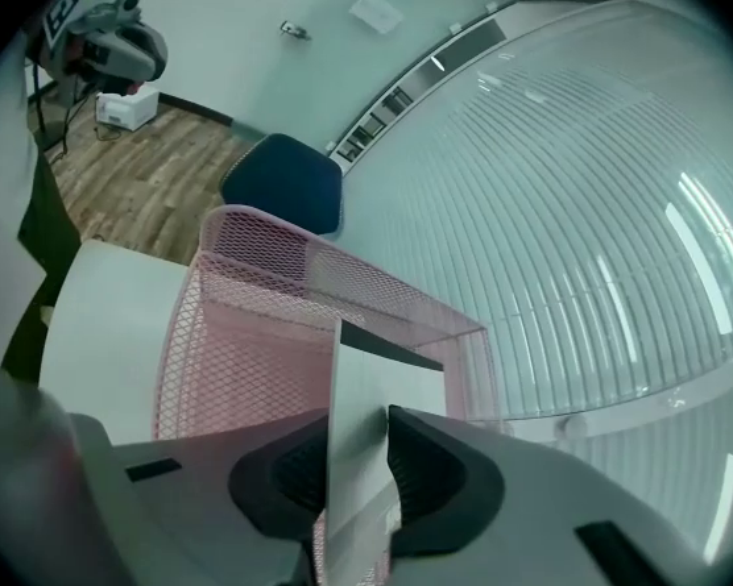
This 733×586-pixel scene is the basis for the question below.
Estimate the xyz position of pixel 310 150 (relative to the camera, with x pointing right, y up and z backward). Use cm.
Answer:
(-19.5, 49.5, -60.0)

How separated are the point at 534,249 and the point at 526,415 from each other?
25.3cm

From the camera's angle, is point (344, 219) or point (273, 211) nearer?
point (273, 211)

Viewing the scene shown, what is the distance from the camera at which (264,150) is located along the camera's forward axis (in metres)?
0.512

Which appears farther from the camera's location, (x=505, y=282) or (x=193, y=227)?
(x=193, y=227)

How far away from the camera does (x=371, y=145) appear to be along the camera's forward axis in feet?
2.792

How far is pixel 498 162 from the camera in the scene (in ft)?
1.112

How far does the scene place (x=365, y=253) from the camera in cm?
62.1

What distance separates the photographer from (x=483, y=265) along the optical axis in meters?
0.326

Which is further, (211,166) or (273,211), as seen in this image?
(211,166)

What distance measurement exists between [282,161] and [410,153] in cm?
42.3

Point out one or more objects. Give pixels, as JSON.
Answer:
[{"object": "pink desk organizer", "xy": [247, 314]}, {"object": "notebook", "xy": [363, 382]}]

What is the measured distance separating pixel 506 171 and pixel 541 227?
15.5 cm

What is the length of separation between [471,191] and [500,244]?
0.154 m

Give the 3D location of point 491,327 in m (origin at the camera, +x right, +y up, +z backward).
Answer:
(0.201, -0.054, -0.286)

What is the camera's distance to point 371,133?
165.7cm

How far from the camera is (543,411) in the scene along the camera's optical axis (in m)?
0.186

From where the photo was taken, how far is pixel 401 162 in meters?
0.616
